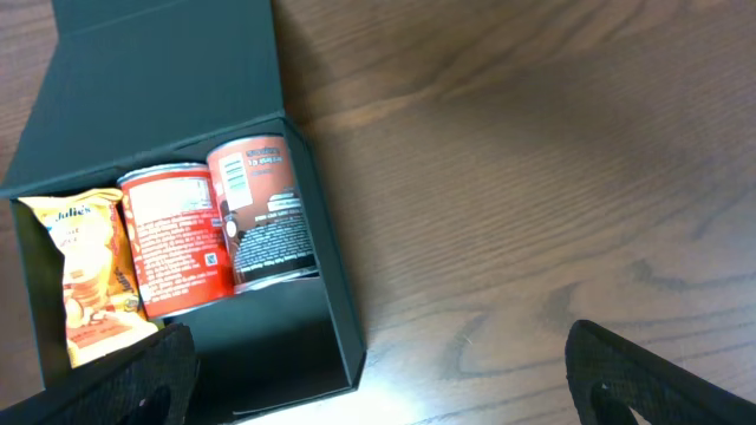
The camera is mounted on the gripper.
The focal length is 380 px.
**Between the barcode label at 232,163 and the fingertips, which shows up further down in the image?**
The fingertips

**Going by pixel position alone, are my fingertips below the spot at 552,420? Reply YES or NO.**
NO

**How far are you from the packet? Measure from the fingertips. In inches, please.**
About 9.3 in

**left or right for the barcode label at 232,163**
Left

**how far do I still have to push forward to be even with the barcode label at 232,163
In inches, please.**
About 7.0 in

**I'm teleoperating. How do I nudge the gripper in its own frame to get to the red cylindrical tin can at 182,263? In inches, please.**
Left 5.1 in, then down 2.7 in, then forward 5.8 in

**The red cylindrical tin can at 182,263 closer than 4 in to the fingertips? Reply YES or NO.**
NO

